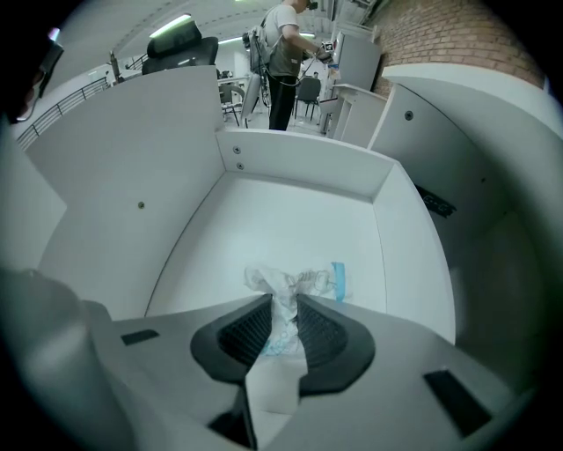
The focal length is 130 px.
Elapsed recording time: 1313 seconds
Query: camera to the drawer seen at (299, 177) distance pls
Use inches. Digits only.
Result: 9.0
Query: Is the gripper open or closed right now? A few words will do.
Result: Closed on a crumpled item
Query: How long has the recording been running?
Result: The recording has been running for 1313 seconds.
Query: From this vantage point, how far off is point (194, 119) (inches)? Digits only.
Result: 5.0
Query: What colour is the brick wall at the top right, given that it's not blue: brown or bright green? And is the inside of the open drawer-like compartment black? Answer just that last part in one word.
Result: White
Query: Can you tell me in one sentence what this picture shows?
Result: A gripper holds a crumpled, whitish, plastic-looking item with a light blue strip over a white open compartment, while a person stands in the room behind it near some chairs and a brick wall.
